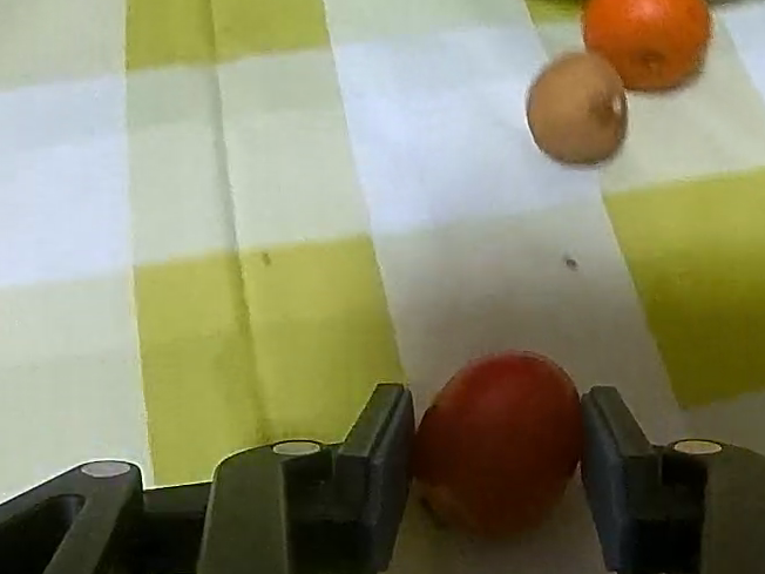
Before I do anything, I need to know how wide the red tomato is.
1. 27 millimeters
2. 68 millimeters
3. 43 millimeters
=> 1
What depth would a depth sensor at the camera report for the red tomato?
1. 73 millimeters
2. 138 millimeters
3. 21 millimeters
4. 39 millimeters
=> 2
